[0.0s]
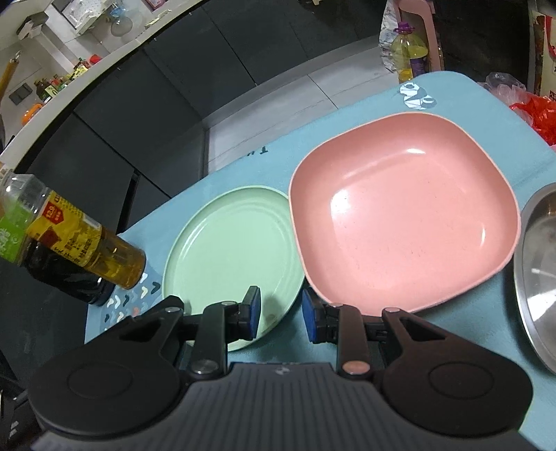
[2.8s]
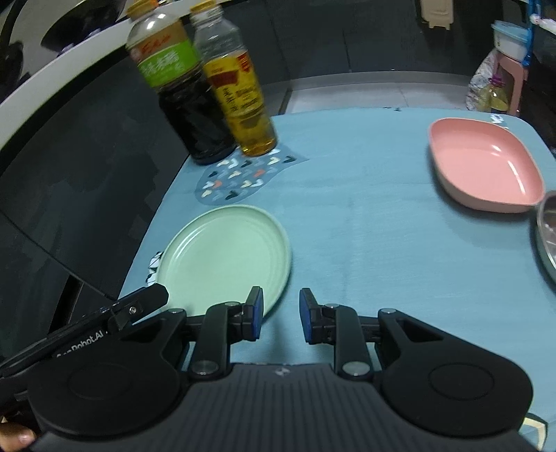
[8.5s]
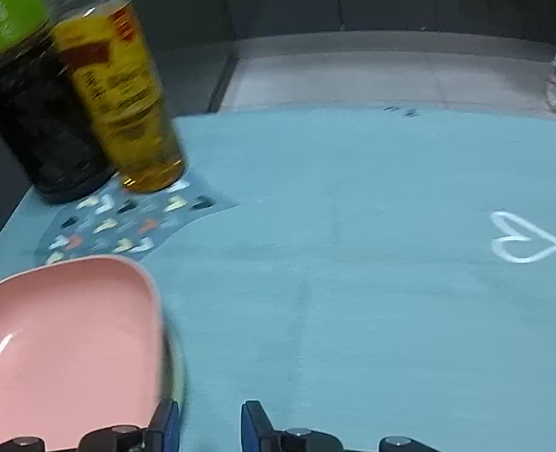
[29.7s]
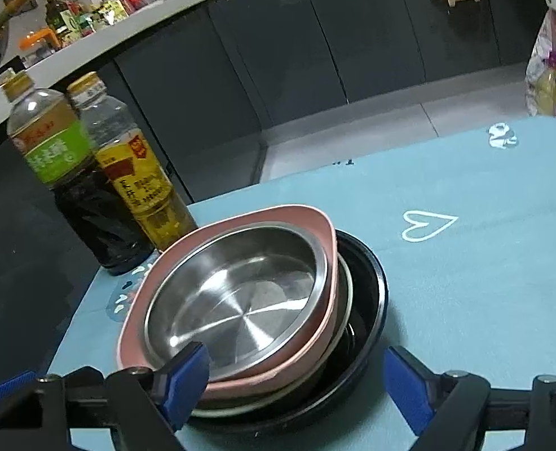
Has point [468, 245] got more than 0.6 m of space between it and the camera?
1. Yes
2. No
2. No
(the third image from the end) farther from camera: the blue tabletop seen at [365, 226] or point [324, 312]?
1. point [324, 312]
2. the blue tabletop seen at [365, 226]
2. the blue tabletop seen at [365, 226]
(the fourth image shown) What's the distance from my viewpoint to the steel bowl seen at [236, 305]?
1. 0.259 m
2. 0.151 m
1. 0.259 m
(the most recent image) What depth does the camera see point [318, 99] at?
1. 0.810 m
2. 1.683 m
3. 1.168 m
2. 1.683 m
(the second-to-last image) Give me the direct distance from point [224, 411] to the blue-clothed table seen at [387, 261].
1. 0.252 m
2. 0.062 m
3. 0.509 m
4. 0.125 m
4. 0.125 m
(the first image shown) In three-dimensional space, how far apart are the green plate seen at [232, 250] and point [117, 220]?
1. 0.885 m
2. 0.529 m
2. 0.529 m
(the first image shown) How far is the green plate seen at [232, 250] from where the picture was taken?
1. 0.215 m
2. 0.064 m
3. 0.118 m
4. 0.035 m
1. 0.215 m
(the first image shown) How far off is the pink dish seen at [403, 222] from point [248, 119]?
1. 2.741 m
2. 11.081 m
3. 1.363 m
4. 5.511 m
3. 1.363 m
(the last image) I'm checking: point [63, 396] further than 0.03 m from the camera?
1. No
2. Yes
2. Yes
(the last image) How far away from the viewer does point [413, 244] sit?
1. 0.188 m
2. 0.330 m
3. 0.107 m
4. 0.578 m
2. 0.330 m
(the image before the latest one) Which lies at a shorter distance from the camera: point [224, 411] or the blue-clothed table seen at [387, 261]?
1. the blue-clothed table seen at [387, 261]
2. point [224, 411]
2. point [224, 411]
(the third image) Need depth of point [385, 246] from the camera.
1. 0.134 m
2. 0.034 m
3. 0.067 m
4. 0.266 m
4. 0.266 m
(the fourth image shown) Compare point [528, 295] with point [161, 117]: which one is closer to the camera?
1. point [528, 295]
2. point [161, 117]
1. point [528, 295]
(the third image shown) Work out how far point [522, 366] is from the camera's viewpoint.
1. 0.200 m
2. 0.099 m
1. 0.200 m
